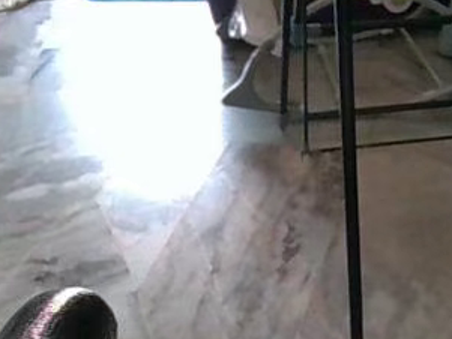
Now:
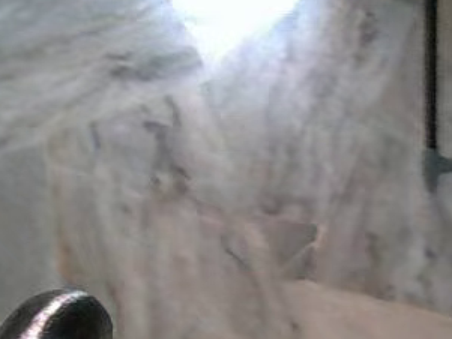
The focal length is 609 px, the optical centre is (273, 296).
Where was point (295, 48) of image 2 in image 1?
[221, 260]
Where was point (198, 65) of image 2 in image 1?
[125, 274]
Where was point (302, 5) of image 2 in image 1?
[228, 217]
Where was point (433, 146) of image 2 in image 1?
out of view
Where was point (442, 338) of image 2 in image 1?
out of view
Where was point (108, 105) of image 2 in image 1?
hidden
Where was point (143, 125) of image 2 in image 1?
hidden
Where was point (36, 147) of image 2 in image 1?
out of view
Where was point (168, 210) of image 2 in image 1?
out of view
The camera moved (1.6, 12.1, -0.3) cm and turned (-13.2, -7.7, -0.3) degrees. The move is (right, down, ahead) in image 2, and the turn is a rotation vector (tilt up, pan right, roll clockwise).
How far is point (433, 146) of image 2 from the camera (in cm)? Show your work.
Match in image 1: out of view, so can't triangulate
Estimated depth ≈ 82.7 cm
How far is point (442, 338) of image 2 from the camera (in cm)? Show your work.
Match in image 1: out of view, so can't triangulate
Estimated depth ≈ 76.1 cm
